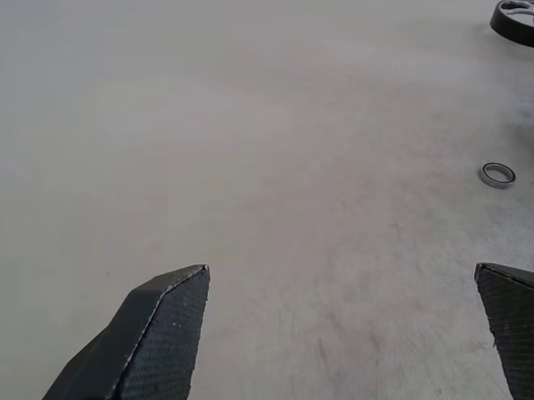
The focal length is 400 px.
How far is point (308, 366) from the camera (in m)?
0.14
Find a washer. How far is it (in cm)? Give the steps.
Pixel: (497, 173)
Endpoints: (483, 166), (511, 184)
Apparent size = sqrt((511 - 483)^2 + (184 - 166)^2) = 33 px
Real size ≈ 1.8 cm
Distance from the camera = focal length * real size / apparent size = 400 * 1.8 / 33 = 21.8 cm
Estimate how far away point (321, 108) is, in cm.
25.3
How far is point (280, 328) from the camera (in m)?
0.15
